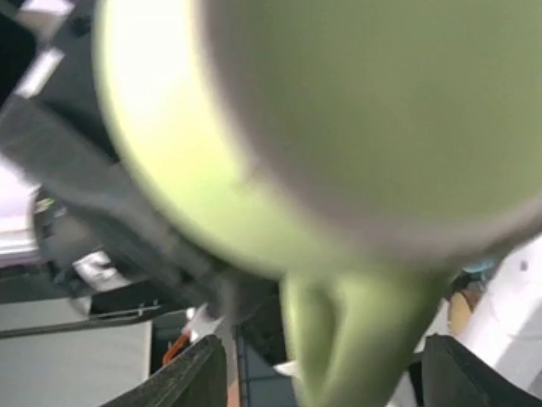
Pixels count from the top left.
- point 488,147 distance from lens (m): 0.073
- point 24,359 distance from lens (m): 2.988
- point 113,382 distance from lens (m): 2.909
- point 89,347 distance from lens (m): 3.033
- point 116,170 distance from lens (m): 0.184
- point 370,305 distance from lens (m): 0.086
